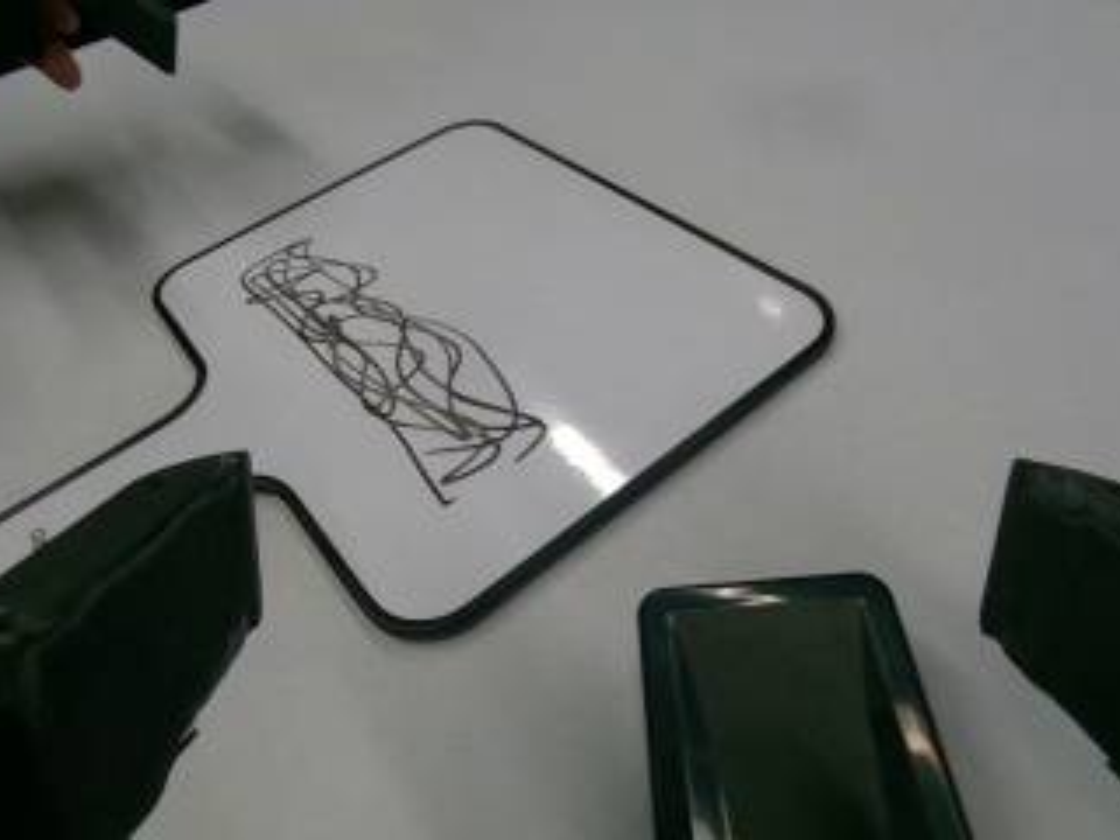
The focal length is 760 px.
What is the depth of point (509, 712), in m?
0.167
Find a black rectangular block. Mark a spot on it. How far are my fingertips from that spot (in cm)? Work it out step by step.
Where the fingertips would meet: pixel (601, 464), depth ≈ 11.2 cm
Black rectangular block: pixel (799, 719), depth ≈ 13.1 cm
Forward = object depth − fingertip depth = 13.1 − 11.2 = 1.9 cm
Right of the fingertips ≈ 3.6 cm
Down from the fingertips ≈ 4.5 cm
Total distance = √(forward² + right² + down²) = √(1.9² + 3.6² + 4.5²) = 6.1 cm
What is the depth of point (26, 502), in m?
0.229
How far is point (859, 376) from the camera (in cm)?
21.5
